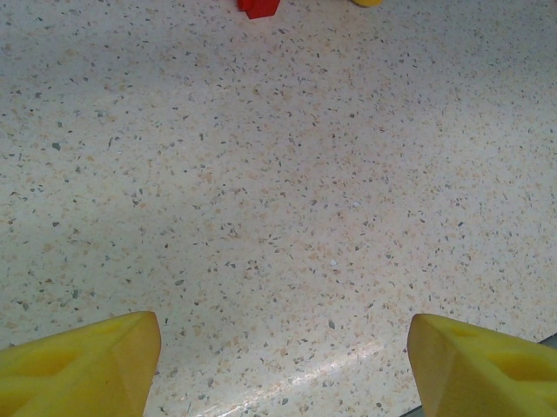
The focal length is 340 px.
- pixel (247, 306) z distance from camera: 0.183 m.
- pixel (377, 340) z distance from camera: 0.202 m.
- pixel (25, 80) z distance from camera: 0.171 m.
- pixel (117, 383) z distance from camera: 0.072 m.
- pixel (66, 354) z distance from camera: 0.070 m.
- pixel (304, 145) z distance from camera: 0.215 m.
